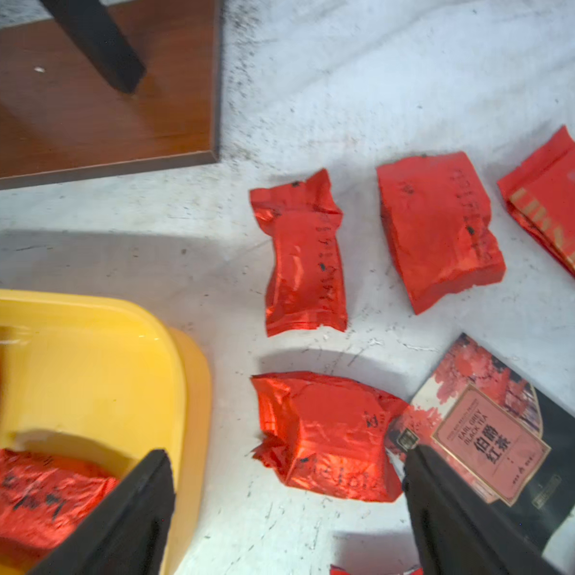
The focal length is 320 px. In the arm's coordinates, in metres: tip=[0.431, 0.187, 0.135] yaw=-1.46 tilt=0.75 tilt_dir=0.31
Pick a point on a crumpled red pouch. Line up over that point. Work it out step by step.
Crumpled red pouch: at (326, 438)
Where the gripper would land: (318, 423)
Error right in the image ≈ 0.004 m
Error up in the image ≈ -0.008 m
Image right, in the arm's axes = (cos(yaw), sin(yaw)) = (cos(-1.46), sin(-1.46)) = (0.111, -0.994)
Image up, in the arm's axes = (-sin(yaw), cos(yaw)) = (0.994, 0.111)
Move = error right × image right + error up × image up = 0.004 × (0.111, -0.994) + (-0.008) × (0.994, 0.111) = (-0.008, -0.005) m
Target = tip + move = (0.431, 0.187) + (-0.008, -0.005) = (0.423, 0.182) m
Distance to move = √((-0.008)² + (-0.005)²) = 0.009 m
Already lined up (within 0.02 m)? 0.009 < 0.02, so yes
